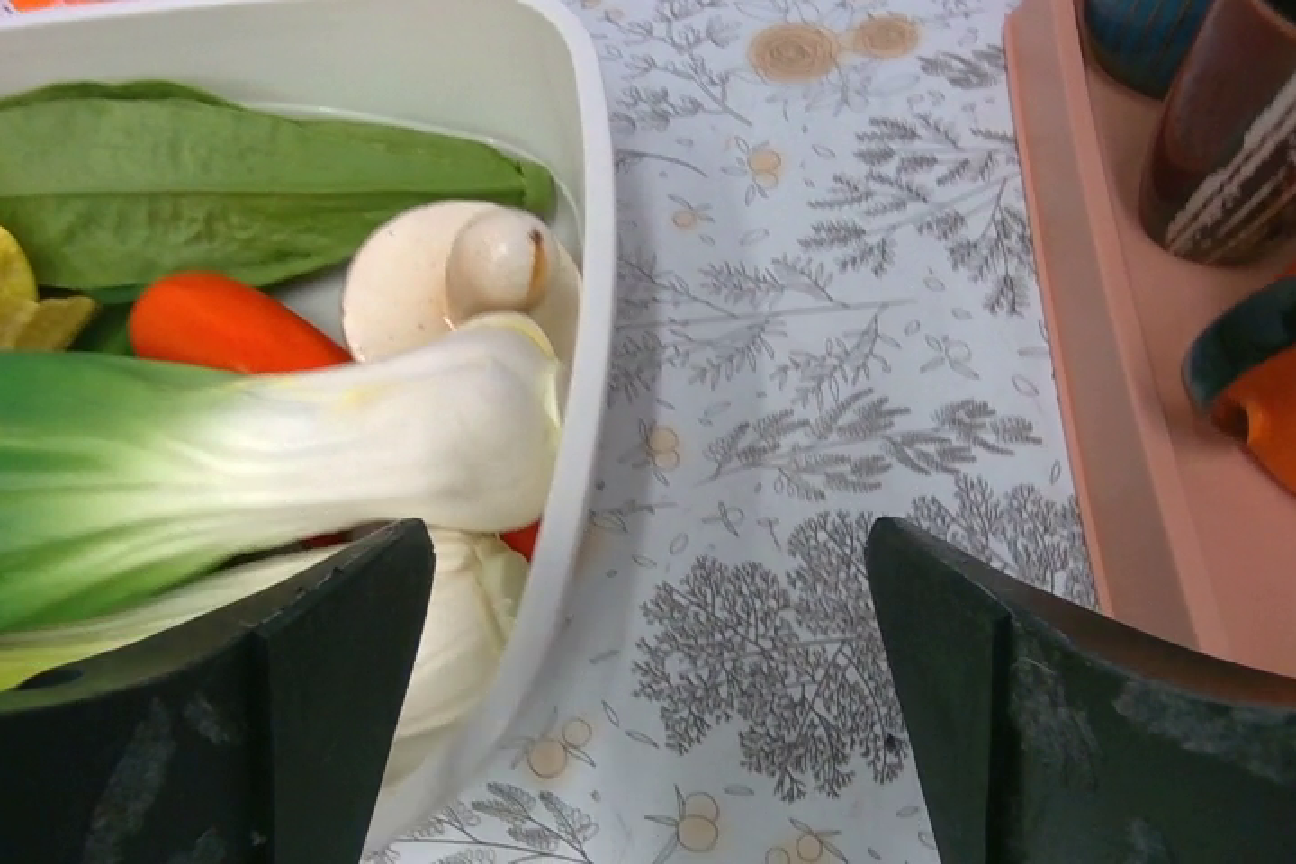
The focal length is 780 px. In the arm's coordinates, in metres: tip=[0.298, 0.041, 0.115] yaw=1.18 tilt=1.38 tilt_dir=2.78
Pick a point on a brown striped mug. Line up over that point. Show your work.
Brown striped mug: pixel (1282, 125)
Spot straight below the gripper: (696, 655)
Error right in the image ≈ 0.156 m
Error up in the image ≈ 0.104 m
Image right, in the arm's axes = (cos(yaw), sin(yaw)) = (cos(1.18), sin(1.18)) = (0.381, 0.925)
Image up, in the arm's axes = (-sin(yaw), cos(yaw)) = (-0.925, 0.381)
Move = error right × image right + error up × image up = 0.156 × (0.381, 0.925) + 0.104 × (-0.925, 0.381) = (-0.037, 0.184) m
Goal = tip + move = (0.298, 0.041) + (-0.037, 0.184) = (0.261, 0.225) m
Length of the move = √((-0.037)² + 0.184²) = 0.188 m
Lined up before the move (within 0.02 m)? 0.188 ≥ 0.02, so no
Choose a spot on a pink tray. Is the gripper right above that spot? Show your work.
Pink tray: pixel (1266, 585)
Spot straight below the gripper: (696, 655)
Error right in the image ≈ 0.155 m
Error up in the image ≈ 0.010 m
Image right, in the arm's axes = (cos(yaw), sin(yaw)) = (cos(1.18), sin(1.18)) = (0.381, 0.925)
Image up, in the arm's axes = (-sin(yaw), cos(yaw)) = (-0.925, 0.381)
Move = error right × image right + error up × image up = 0.155 × (0.381, 0.925) + 0.010 × (-0.925, 0.381) = (0.050, 0.147) m
Goal = tip + move = (0.298, 0.041) + (0.050, 0.147) = (0.348, 0.188) m
Length of the move = √(0.050² + 0.147²) = 0.155 m
Lined up (within 0.02 m)? 0.155 ≥ 0.02, so no
